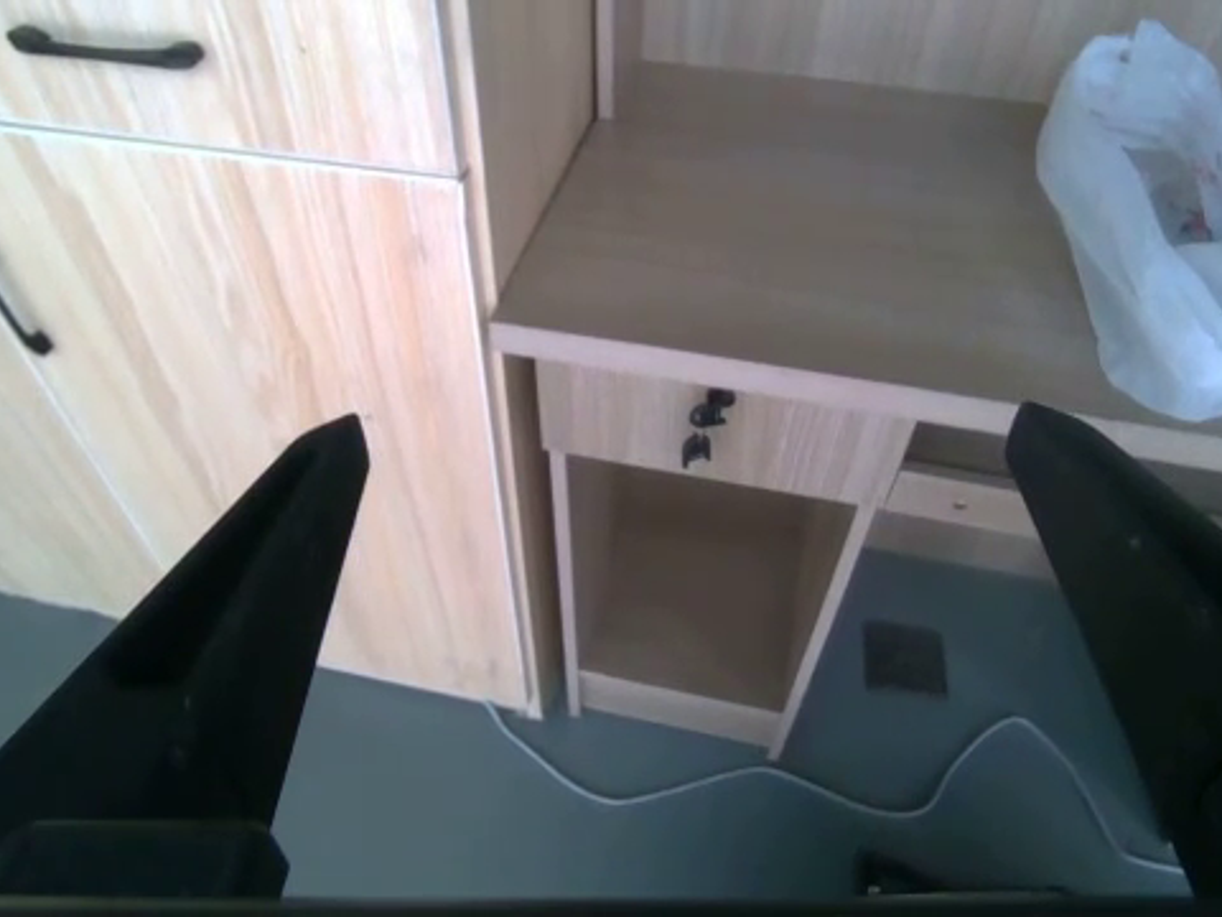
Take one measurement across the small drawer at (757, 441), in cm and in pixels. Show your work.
Physical size ≈ 28.6 cm
Edges: (539, 404), (893, 465)
Apparent size = √((893 - 539)² + (465 - 404)²) = 359 px
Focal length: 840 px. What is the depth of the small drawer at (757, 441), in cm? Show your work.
Depth = focal length × physical size / apparent size = 840 × 28.6 / 359 = 66.9 cm
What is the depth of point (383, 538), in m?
0.85
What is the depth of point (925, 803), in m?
1.08
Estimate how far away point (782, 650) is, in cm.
110.1
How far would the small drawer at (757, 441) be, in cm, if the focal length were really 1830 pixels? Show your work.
Depth = focal length × physical size / apparent size = 1830 × 28.6 / 359 = 145.8 cm
